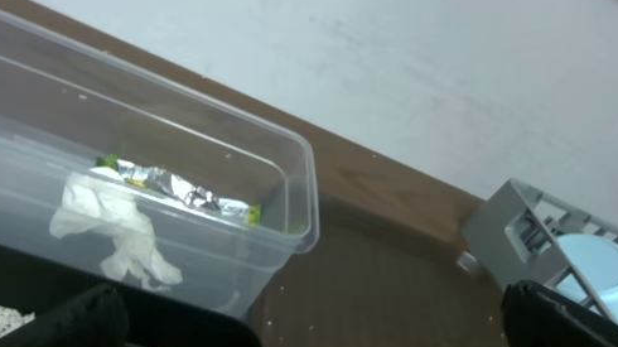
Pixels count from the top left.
If the gripper moves 30 cm in the direction it points, is it still short of the white tissue, or not?
no
So is the white tissue left of the fingers, or right of them?
left
